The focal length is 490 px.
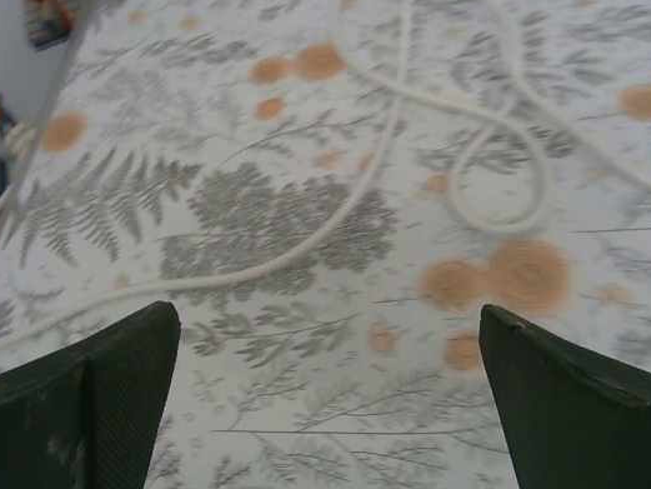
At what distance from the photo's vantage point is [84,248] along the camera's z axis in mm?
343

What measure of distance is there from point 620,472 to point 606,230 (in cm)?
23.3

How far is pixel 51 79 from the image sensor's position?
506 millimetres

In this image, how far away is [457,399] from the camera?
0.827ft

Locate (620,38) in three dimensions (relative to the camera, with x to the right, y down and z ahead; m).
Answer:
(0.201, -0.140, 0.333)

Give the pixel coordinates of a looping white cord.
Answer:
(380, 149)

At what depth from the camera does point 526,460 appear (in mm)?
113

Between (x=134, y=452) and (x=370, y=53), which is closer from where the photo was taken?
(x=134, y=452)

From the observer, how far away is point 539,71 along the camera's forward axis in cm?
33.3

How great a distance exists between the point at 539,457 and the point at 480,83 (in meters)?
0.287

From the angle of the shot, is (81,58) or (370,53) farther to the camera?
(81,58)

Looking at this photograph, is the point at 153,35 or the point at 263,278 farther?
the point at 153,35

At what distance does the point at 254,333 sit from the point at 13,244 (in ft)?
0.677

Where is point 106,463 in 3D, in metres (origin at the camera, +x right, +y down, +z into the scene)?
(-0.046, 0.046, 0.100)

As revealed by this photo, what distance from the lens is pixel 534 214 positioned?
0.289m

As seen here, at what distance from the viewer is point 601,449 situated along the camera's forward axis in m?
0.082

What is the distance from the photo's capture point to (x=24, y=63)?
1.551ft

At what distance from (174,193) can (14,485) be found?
29.3 centimetres
